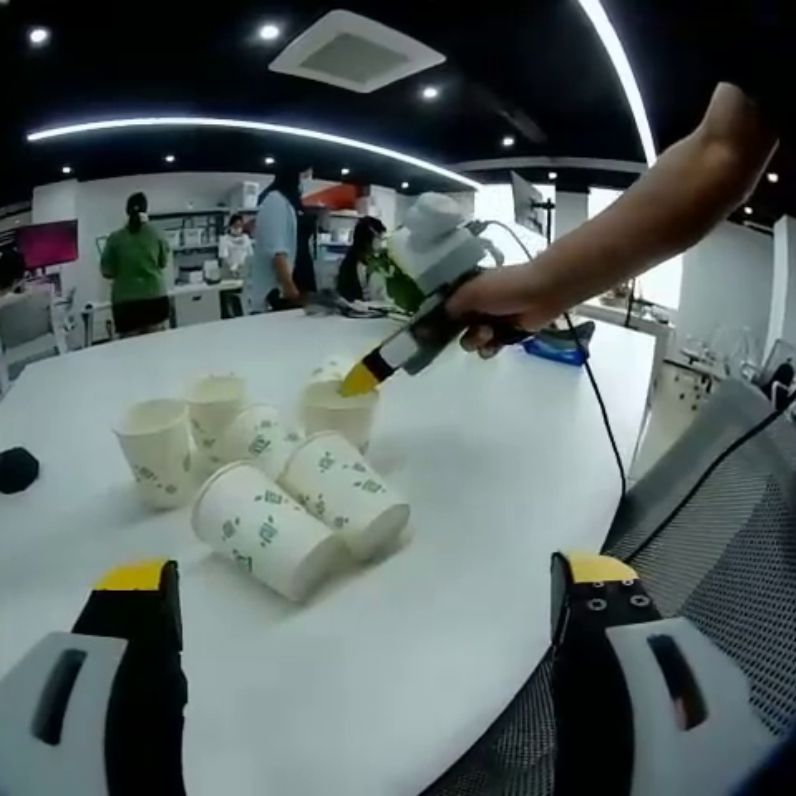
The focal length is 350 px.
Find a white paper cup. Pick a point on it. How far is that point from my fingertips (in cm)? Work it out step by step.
Where the fingertips would meet: at (355, 533), depth ≈ 12.4 cm
White paper cup: at (327, 476), depth ≈ 24.1 cm
Ahead = object depth - fingertip depth = 24.1 - 12.4 = 11.7 cm
Right of the fingertips ≈ -2.2 cm
Down from the fingertips ≈ 0.5 cm
Straight-line distance = √(ahead² + right² + down²) = √(11.7² + (-2.2)² + 0.5²) = 11.9 cm
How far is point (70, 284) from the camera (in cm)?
314.9
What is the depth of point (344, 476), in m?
0.239
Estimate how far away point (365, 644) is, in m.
0.173
